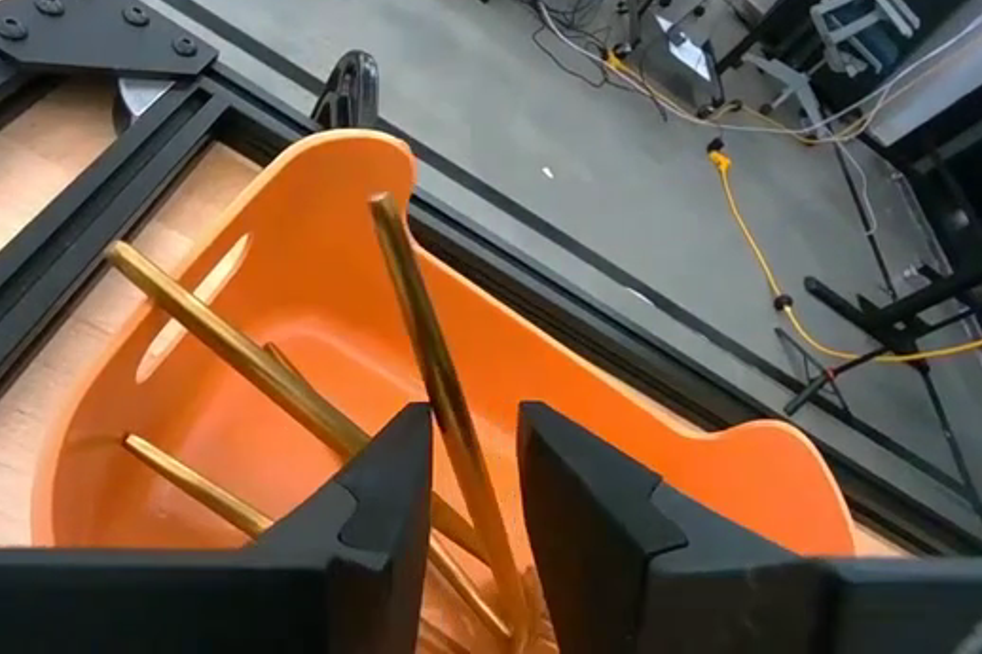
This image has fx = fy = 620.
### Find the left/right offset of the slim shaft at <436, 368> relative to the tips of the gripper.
Left: 0.6 cm

